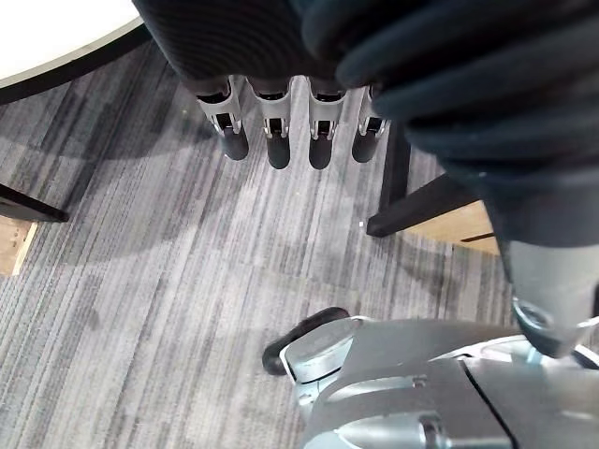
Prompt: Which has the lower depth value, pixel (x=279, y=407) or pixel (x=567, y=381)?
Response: pixel (x=567, y=381)

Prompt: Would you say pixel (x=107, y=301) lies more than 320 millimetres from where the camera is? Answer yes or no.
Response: Yes.

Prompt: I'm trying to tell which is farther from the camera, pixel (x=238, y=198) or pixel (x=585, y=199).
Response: pixel (x=238, y=198)

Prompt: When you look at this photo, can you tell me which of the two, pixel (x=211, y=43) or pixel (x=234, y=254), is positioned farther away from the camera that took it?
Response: pixel (x=234, y=254)

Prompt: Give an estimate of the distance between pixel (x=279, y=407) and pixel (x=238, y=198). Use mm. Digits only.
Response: 415

